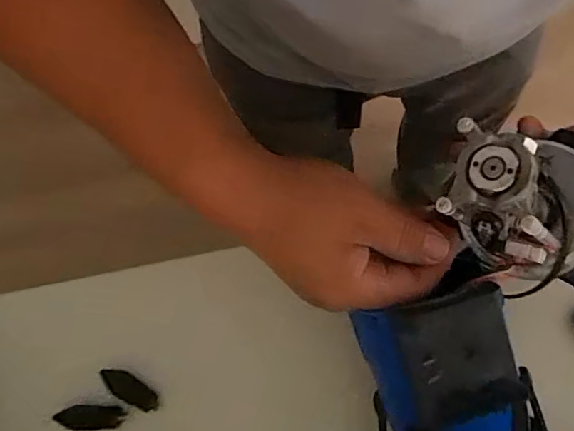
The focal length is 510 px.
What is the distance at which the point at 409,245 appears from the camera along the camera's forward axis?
284 millimetres

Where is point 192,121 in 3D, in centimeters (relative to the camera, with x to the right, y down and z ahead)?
(-6.1, -6.3, 34.4)

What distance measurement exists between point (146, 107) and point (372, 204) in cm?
15.8

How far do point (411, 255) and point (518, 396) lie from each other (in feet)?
0.308

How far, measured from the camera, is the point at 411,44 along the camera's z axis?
32.1cm

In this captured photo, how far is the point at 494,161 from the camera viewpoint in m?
0.244

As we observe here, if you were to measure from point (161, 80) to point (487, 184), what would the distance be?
21.2 centimetres

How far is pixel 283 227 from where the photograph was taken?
0.269m

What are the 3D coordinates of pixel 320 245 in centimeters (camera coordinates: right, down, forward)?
(1.8, 1.5, 26.9)

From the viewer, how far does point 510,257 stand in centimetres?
29.6

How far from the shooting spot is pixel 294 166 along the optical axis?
284 millimetres

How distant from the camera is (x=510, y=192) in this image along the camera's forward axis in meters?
0.239

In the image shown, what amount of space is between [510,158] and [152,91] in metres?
0.220

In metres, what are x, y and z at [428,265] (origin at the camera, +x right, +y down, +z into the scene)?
(0.081, 0.028, 0.289)

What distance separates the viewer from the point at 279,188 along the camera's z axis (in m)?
0.275

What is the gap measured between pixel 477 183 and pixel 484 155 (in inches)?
0.57

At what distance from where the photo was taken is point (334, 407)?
468 mm

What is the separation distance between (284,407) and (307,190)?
26.1 centimetres
